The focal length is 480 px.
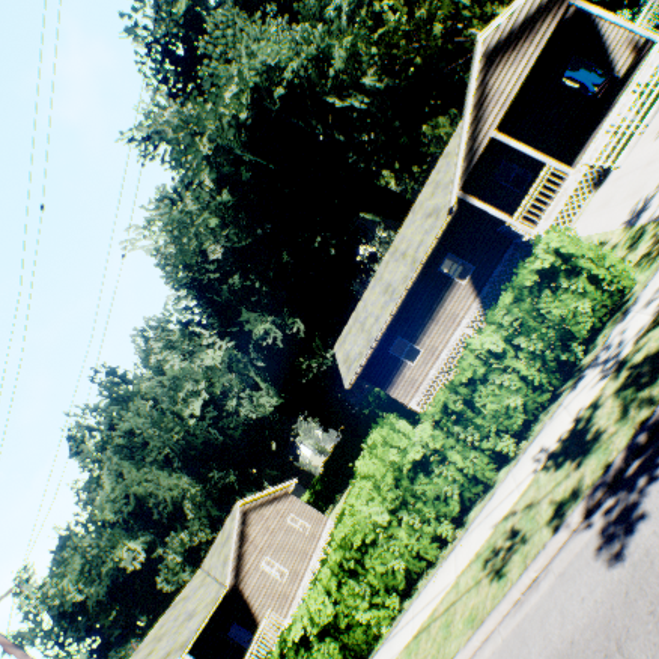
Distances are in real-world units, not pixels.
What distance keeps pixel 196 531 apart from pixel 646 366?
63.0 meters

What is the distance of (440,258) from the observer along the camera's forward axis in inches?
995

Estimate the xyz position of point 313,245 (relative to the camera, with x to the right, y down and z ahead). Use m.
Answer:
(-1.32, -6.49, 38.21)

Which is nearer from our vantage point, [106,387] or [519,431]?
[519,431]

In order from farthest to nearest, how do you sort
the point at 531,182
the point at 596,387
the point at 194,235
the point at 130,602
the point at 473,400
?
the point at 130,602, the point at 194,235, the point at 531,182, the point at 473,400, the point at 596,387

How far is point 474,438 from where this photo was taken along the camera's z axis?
10.9 metres

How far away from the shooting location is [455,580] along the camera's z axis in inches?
383

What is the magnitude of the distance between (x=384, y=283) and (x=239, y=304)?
16527mm

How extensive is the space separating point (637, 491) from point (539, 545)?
74.1 inches

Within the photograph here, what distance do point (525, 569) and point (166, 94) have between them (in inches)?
1980

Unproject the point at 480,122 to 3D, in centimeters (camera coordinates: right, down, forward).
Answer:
(587, -805, 1953)

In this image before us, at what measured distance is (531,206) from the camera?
949 inches

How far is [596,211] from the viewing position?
17.0m

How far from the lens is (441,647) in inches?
336

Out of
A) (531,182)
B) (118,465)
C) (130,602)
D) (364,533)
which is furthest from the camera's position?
(130,602)

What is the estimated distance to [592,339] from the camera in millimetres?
10751

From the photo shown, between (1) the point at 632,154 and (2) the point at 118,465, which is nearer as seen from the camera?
(1) the point at 632,154

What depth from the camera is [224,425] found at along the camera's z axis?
6006 centimetres

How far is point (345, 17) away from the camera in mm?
40985

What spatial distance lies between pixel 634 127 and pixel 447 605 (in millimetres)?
17256

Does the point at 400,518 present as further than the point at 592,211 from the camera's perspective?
No

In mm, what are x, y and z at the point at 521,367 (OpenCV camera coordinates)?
(4120, 851, 10539)

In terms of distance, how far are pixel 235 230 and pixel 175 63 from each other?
70.4ft
